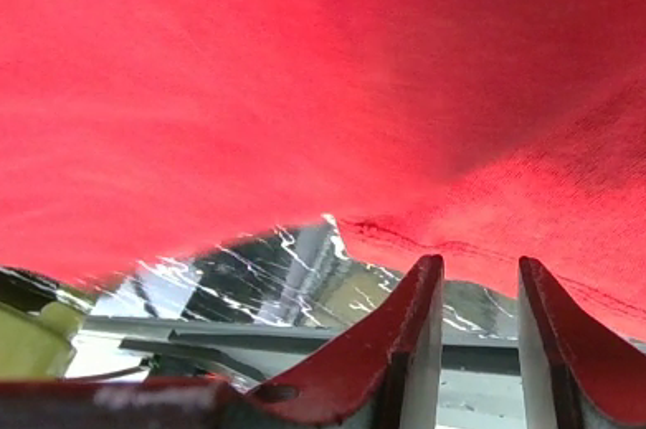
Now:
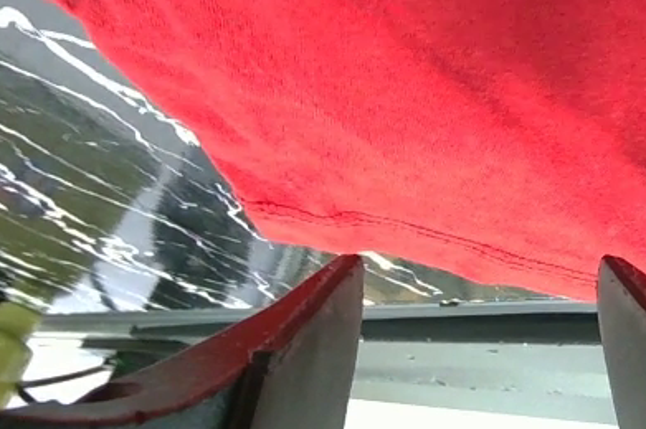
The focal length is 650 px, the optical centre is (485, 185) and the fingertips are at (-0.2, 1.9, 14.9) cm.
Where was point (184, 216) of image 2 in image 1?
[239, 245]
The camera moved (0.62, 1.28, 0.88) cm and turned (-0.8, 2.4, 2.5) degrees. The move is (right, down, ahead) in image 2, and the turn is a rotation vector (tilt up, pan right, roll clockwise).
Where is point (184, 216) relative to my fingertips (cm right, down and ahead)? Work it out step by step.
In image 1: (239, 245)
Lens distortion: small
Without the rotation = (239, 245) rotated by (0.8, -2.4, -2.5) degrees = (210, 248)
Parallax in y = 248 - 216 = 32 px
Pixels from centre = 248 - 185 = 63 px
Depth = (focal length * move down - pixels from centre * move ahead) / parallax = (650 * 1.28 - 63 * 0.88) / 32 = (832 - 55.44) / 32 = 776.56 / 32 = 24.3 cm
Right of the camera ~ -11.4 cm
Down from the camera ~ 1.2 cm
From the fingertips = (right, down, depth) - fingertips = (-11.4, 1.2, 24.3) - (-0.2, 1.9, 14.9) = (-11.2, -0.7, 9.4) cm
Between the fingers? no
